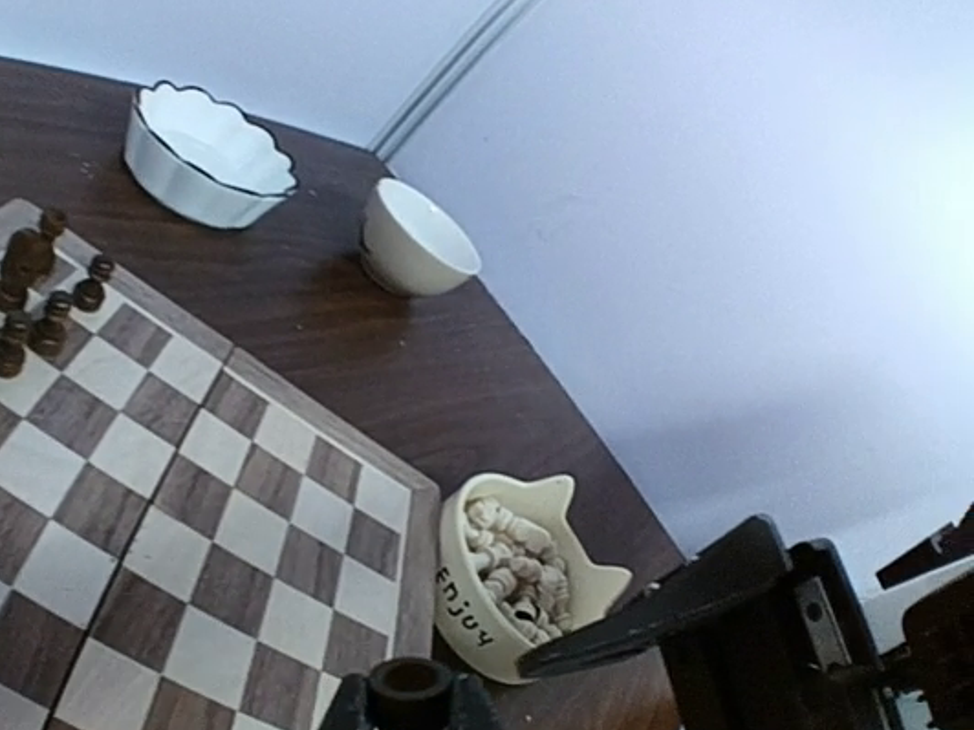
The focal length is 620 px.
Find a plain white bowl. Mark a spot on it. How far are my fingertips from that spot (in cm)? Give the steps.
Where the fingertips would meet: pixel (412, 703), depth ~ 9.3 cm
Plain white bowl: pixel (418, 255), depth ~ 48.4 cm
Forward = object depth - fingertip depth = 48.4 - 9.3 = 39.1 cm
Right of the fingertips ~ 0.9 cm
Down from the fingertips ~ -15.5 cm
Total distance = sqrt(forward**2 + right**2 + down**2) = sqrt(39.1**2 + 0.9**2 + (-15.5)**2) = 42.1 cm
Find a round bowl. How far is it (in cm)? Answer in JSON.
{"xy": [471, 622], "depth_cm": 30.0}
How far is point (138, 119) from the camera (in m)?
0.358
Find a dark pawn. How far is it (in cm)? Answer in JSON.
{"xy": [88, 291], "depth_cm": 25.1}
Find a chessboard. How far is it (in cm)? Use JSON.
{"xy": [138, 590], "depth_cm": 19.3}
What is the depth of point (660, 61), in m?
0.631
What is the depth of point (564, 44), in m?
0.693
